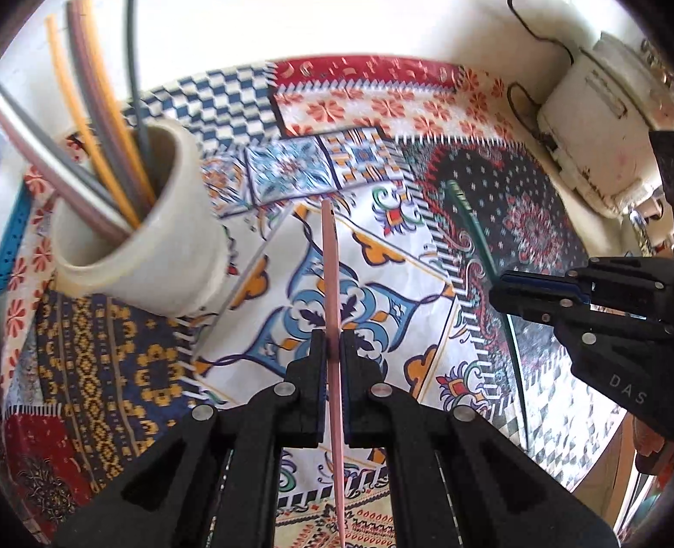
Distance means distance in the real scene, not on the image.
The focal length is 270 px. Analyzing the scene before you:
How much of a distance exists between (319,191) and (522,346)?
0.22 metres

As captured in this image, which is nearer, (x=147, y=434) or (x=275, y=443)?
(x=275, y=443)

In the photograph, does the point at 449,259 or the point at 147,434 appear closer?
the point at 147,434

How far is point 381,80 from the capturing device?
0.26 meters

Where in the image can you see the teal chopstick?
[472, 226]

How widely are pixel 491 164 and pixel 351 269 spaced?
0.22m

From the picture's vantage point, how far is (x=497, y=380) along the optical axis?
17.1cm

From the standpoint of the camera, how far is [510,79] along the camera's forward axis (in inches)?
10.66

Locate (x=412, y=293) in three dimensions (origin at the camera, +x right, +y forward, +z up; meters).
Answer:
(0.054, 0.185, -0.014)

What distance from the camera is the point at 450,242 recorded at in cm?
20.5

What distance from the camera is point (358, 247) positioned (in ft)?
0.62

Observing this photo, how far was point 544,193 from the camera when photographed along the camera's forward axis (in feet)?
0.85

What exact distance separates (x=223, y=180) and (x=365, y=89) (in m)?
0.21

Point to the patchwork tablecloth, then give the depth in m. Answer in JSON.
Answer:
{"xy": [421, 122], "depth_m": 0.253}

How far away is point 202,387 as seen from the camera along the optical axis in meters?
0.14

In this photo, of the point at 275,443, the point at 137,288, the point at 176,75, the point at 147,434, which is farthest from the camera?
the point at 176,75

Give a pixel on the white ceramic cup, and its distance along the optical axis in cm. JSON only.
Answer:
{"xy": [153, 235], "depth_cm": 7.9}

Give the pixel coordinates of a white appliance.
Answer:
(593, 122)

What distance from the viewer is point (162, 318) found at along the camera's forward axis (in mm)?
153

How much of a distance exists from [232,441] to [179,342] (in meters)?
0.11

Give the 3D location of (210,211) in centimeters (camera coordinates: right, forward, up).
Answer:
(-7.2, 13.5, 3.5)

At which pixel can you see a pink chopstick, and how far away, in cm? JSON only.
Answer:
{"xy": [333, 269], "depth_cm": 13.5}
